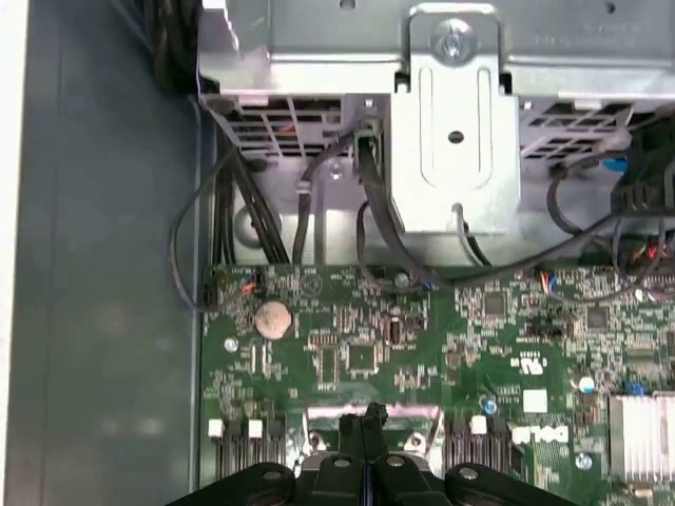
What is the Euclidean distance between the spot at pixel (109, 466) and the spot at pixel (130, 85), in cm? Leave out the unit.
13.9
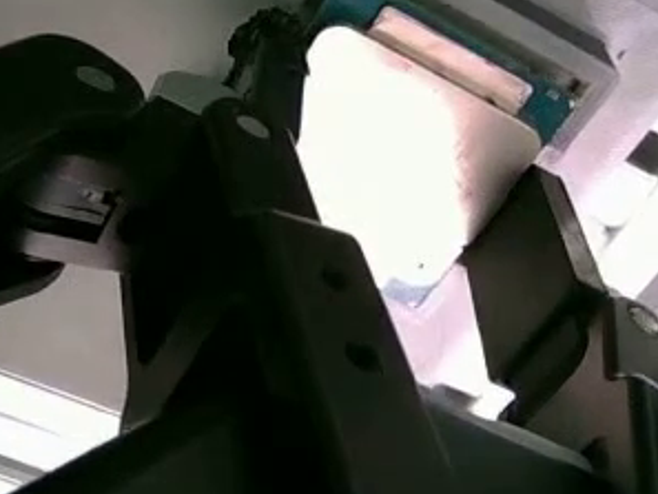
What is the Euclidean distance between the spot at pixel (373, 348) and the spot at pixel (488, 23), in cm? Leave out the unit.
7.8
